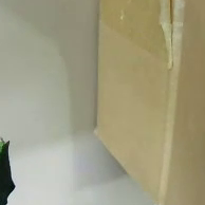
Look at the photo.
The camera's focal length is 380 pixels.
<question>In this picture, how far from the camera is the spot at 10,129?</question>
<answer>~28.7 cm</answer>
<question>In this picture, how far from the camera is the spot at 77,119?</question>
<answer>~31.0 cm</answer>
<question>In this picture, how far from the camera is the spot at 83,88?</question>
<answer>~29.9 cm</answer>
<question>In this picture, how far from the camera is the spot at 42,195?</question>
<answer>~33.0 cm</answer>
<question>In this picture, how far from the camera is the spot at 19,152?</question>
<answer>~29.9 cm</answer>
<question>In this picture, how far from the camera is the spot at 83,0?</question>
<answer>~26.6 cm</answer>
